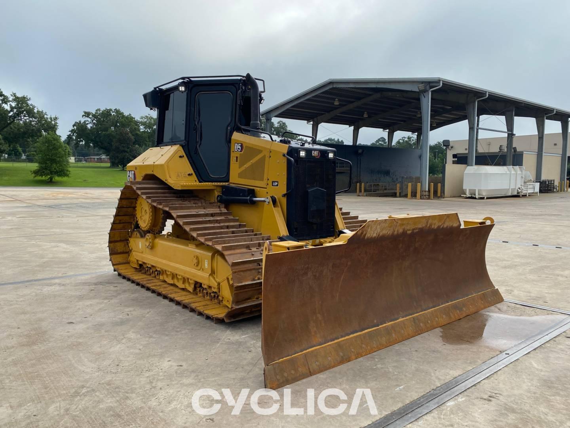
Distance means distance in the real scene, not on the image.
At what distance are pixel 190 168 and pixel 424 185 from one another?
899 inches

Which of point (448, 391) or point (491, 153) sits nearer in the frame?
point (448, 391)

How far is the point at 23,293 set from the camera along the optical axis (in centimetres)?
592

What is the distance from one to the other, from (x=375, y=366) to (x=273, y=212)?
7.34 ft

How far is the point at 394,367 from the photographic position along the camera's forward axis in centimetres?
373

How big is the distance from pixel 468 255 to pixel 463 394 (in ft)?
8.21

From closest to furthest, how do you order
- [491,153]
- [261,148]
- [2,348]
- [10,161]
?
[2,348] → [261,148] → [491,153] → [10,161]

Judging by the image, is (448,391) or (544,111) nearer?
(448,391)

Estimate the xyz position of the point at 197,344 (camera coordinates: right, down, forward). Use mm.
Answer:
(-828, 1237, 4223)

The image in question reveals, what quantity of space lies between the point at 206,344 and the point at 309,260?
1.37 meters

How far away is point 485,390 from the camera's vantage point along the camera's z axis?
3.36 m

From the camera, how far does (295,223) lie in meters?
5.39

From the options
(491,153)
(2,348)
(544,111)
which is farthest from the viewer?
(491,153)

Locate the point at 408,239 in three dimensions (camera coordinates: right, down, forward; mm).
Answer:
(1275, 264, 4602)

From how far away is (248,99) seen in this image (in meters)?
6.07

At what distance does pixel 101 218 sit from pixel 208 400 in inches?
515

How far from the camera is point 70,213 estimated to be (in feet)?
53.9

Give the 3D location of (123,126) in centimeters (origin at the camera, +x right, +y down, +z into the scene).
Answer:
(-2504, -1352, 6894)

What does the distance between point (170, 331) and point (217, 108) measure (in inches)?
119

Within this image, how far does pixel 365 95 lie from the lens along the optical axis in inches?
1124

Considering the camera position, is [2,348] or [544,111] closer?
[2,348]

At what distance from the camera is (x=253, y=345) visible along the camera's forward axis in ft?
13.9

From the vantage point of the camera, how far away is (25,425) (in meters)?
2.83
